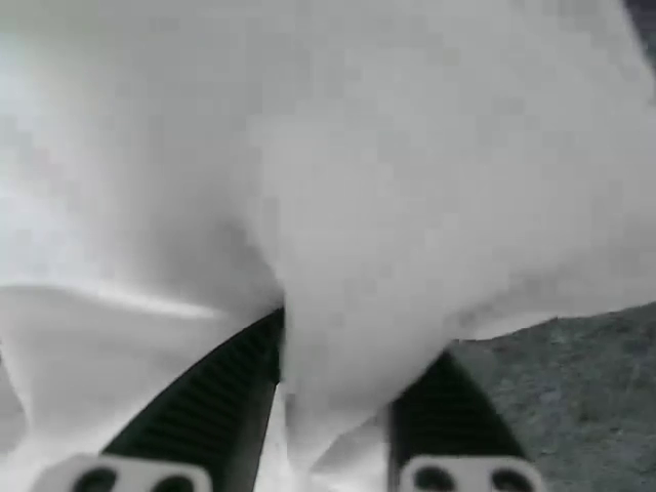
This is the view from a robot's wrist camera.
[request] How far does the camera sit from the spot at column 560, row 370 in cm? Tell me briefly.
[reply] Maybe 13.0 cm.
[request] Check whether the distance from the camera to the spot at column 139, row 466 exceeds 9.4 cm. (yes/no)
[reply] No.
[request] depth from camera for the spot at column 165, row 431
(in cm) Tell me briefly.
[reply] Looks like 8.5 cm.
